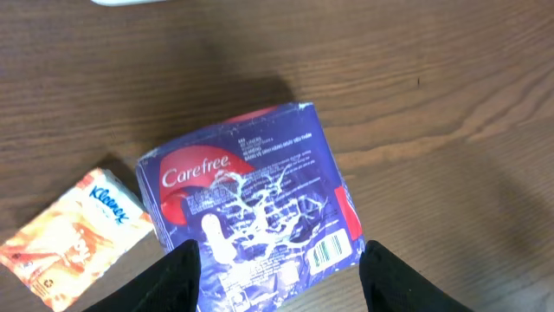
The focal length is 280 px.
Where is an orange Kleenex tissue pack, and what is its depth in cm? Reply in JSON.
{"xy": [74, 238], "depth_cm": 16.8}
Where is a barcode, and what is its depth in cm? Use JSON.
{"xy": [330, 251], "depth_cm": 18.0}
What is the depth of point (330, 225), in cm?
18.3
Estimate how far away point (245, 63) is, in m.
0.241
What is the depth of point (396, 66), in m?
0.281
